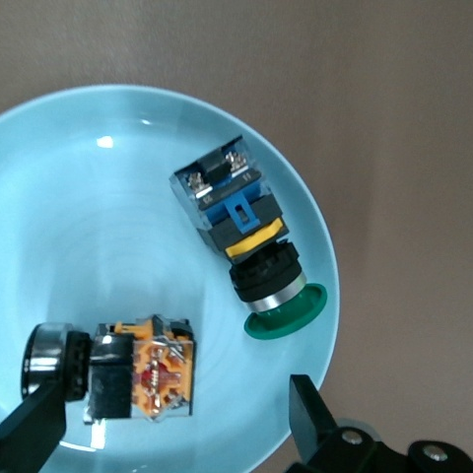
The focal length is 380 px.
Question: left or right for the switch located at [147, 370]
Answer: Left

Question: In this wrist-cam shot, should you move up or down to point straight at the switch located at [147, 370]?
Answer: Up

